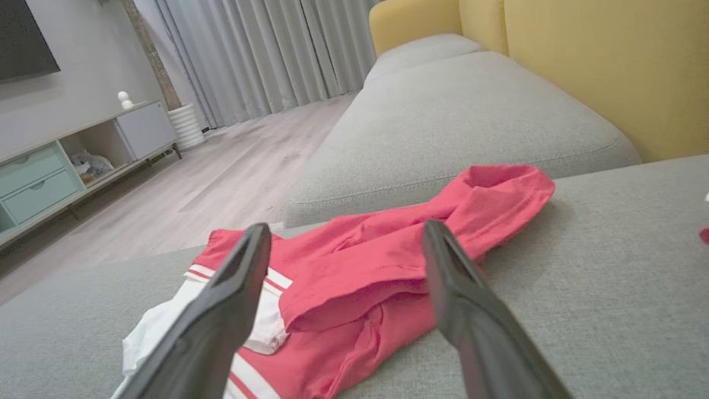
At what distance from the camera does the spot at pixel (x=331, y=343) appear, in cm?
23.1
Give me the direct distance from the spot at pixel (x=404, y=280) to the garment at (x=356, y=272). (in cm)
3.0
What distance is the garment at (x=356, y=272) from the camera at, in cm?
23.8
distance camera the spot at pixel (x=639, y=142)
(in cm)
58.8
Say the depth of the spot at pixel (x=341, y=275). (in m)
0.242
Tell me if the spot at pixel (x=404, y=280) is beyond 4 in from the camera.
Yes
